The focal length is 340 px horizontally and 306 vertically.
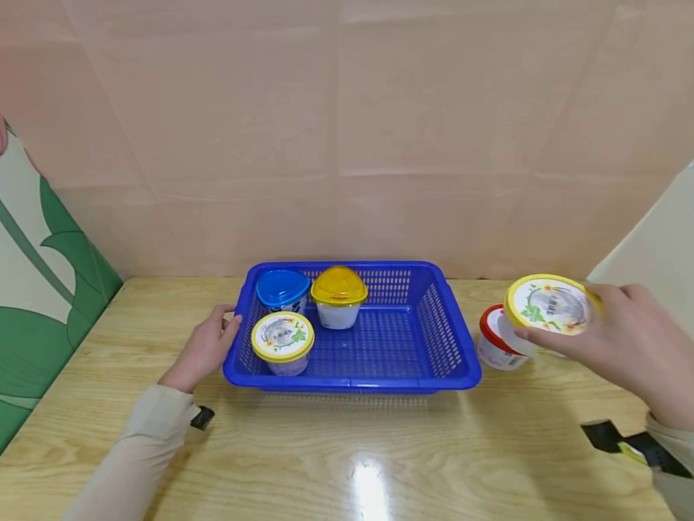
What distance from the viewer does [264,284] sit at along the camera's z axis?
0.582 m

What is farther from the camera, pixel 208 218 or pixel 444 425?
pixel 208 218

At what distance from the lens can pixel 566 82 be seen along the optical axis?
48.4cm

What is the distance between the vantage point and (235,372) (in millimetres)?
452

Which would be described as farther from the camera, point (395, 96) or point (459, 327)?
point (459, 327)

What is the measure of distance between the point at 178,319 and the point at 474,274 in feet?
2.039

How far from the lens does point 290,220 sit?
0.636 m

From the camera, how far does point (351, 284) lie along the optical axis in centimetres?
58.1

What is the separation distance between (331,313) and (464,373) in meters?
0.235

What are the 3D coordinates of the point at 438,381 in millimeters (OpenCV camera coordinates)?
(116, 175, 465)

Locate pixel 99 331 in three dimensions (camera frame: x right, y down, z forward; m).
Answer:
(-0.482, 0.154, 0.613)

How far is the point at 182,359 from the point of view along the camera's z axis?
1.393 feet

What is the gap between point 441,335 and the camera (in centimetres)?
59.7

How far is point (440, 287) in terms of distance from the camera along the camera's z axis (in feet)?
1.972

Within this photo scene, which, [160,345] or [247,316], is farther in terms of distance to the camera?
[160,345]

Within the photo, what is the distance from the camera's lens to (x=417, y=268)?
0.649 meters

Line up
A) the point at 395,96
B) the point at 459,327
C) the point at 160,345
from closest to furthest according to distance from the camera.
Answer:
1. the point at 395,96
2. the point at 459,327
3. the point at 160,345

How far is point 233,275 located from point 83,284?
0.968 ft

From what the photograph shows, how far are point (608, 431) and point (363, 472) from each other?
27.8cm

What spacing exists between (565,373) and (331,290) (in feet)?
1.325

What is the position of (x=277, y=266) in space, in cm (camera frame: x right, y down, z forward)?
(-12.7, 1.3, 61.1)

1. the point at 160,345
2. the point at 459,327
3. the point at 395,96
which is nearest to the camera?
the point at 395,96

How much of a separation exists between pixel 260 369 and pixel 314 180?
35.7 cm
